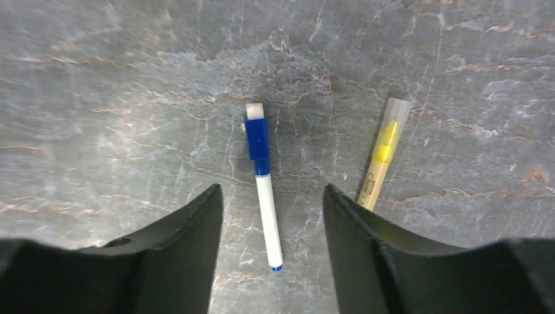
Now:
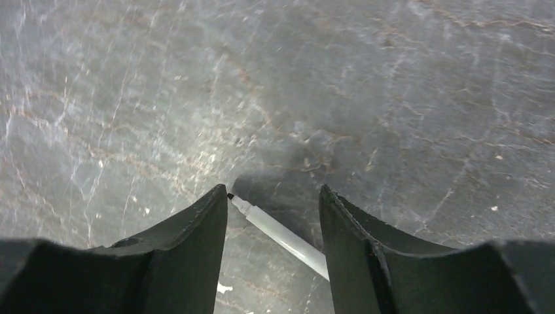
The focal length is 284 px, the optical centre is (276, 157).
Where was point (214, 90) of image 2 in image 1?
out of view
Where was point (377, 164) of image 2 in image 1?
out of view
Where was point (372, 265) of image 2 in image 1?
on the gripper
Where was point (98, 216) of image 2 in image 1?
out of view
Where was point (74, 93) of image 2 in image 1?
out of view
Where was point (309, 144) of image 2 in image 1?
out of view
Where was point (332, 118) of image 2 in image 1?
out of view
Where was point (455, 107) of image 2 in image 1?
out of view
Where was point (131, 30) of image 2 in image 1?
out of view
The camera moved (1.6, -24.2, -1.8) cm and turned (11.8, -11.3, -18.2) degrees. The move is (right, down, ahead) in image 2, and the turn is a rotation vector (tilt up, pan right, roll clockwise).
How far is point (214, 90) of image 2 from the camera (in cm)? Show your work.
Match in image 1: out of view, so can't triangulate
Depth ≈ 15.6 cm
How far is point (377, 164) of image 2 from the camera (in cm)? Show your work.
Match in image 1: out of view, so can't triangulate
Depth ≈ 14.8 cm
